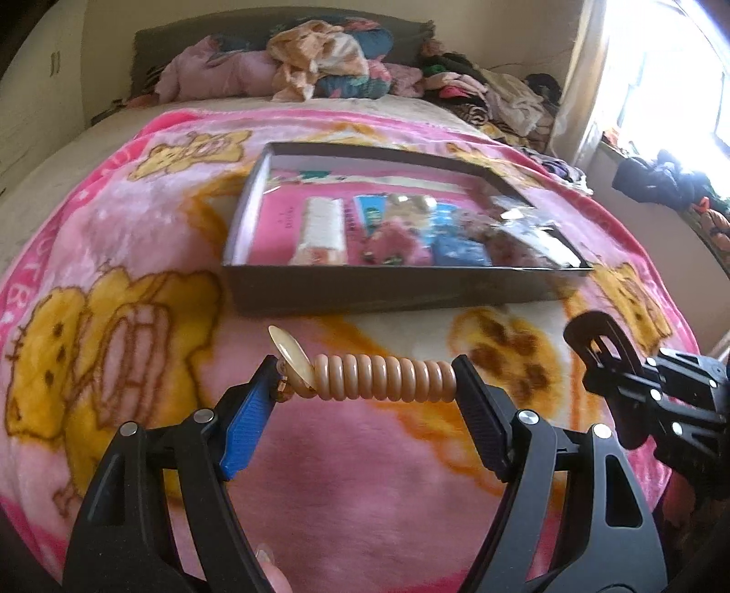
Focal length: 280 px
Which is at less depth: point [137, 299] or point [170, 125]?
point [137, 299]
Which is at less depth: point [286, 516] or point [460, 158]?
point [286, 516]
Which is at less depth: point [420, 458] or point [399, 76]?
point [420, 458]
